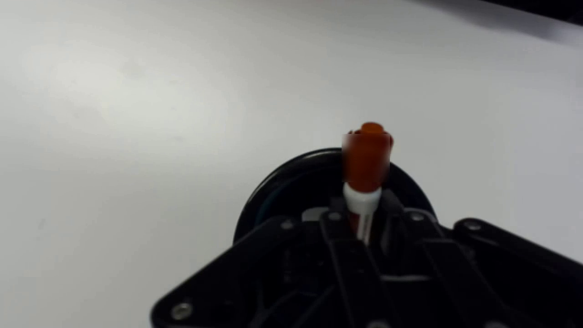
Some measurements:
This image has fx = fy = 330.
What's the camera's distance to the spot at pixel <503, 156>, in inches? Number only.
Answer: 10.7
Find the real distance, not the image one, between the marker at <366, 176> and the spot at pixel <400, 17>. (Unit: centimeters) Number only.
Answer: 20.0
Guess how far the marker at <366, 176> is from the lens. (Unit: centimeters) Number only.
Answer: 14.2
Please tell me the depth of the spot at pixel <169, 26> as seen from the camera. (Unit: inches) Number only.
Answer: 10.6
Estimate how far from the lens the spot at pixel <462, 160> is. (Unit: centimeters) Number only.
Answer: 26.8
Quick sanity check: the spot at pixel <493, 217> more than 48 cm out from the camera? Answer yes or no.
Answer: no
